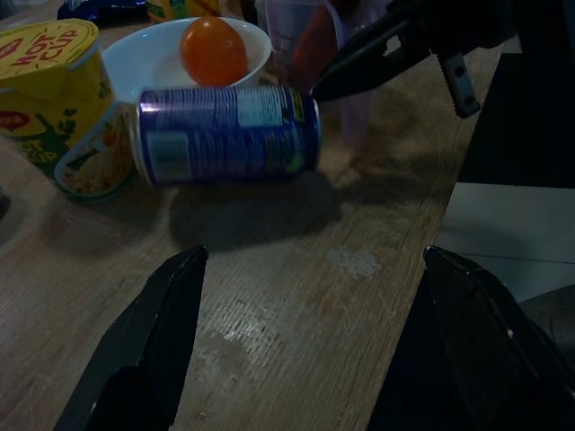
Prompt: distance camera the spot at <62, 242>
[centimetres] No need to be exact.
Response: Its depth is about 26 cm.

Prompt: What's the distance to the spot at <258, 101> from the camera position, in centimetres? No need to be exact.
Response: It's about 23 cm away.

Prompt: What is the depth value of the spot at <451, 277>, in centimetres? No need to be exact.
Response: The camera is 9 cm from the spot at <451, 277>.

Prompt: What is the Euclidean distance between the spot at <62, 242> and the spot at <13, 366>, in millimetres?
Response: ~88 mm

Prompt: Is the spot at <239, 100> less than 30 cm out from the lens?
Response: yep

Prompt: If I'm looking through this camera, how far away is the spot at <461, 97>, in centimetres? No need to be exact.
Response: About 24 cm.

